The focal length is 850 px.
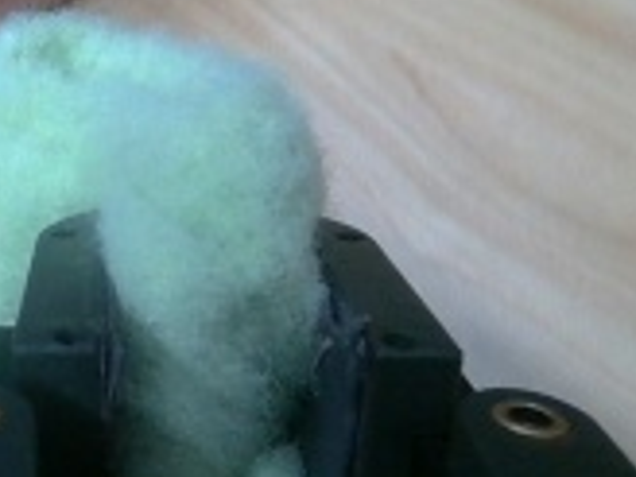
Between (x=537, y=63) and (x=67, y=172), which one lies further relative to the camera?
(x=537, y=63)

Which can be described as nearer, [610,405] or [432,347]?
[432,347]

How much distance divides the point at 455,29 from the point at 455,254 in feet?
0.260

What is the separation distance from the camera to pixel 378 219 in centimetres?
24.0

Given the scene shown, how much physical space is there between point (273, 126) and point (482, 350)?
0.143m

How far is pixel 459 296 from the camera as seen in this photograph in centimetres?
22.8

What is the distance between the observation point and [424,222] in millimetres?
239

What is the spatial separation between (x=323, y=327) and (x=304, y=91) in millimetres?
185

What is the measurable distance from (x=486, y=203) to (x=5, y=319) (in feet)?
0.578

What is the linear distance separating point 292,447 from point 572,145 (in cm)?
18.2

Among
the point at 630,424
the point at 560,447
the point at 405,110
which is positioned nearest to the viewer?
the point at 560,447

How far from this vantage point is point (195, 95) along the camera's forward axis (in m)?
0.089

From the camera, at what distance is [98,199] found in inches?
3.41

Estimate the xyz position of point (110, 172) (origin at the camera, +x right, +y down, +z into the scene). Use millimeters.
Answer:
(-22, -7, 86)

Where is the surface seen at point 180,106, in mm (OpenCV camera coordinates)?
(-14, -14, 88)

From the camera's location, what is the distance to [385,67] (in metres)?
0.268

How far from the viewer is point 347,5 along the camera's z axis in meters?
0.282

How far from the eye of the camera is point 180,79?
9.0cm

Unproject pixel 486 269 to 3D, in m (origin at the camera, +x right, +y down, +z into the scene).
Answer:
(0.041, 0.008, 0.231)

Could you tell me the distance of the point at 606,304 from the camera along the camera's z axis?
0.226 meters

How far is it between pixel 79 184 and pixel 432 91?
7.39 inches

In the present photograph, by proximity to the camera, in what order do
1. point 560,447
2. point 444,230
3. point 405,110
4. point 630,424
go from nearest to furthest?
point 560,447 → point 630,424 → point 444,230 → point 405,110

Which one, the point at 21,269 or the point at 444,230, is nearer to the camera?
the point at 21,269
